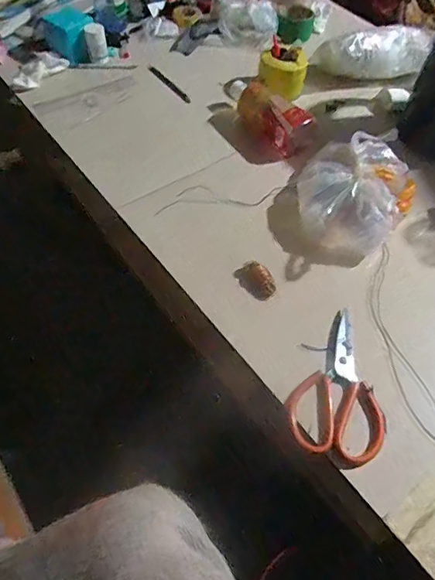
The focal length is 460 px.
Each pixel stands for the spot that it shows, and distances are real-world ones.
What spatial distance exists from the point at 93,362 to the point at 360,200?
440mm

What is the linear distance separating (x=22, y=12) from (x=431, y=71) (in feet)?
2.66

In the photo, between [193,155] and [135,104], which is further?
[135,104]

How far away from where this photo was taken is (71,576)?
0.15 m

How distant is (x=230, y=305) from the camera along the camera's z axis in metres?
0.63

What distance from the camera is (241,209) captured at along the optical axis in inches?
27.78

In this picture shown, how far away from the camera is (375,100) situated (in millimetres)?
881

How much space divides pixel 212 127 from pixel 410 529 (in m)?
0.68

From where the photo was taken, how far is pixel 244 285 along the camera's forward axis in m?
0.64

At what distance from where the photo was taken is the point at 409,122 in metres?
0.77

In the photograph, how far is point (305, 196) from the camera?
2.243 feet

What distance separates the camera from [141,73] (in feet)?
2.94

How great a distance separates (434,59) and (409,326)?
16.91 inches

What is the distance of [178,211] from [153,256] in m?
0.08

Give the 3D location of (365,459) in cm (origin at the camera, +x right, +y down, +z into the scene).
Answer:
(16.2, 18.6, 50.2)

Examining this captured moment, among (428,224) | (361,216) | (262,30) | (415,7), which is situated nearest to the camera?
(361,216)

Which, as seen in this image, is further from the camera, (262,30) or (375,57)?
(262,30)

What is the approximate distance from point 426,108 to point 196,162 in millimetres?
379

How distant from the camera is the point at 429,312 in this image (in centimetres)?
61.6

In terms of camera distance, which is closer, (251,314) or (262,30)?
(251,314)

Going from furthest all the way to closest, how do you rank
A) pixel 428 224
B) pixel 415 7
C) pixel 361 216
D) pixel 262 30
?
pixel 415 7 → pixel 262 30 → pixel 428 224 → pixel 361 216

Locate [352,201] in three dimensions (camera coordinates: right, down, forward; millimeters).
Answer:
(188, -123, 639)

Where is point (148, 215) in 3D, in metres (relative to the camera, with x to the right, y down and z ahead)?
(-0.105, -0.115, 0.705)
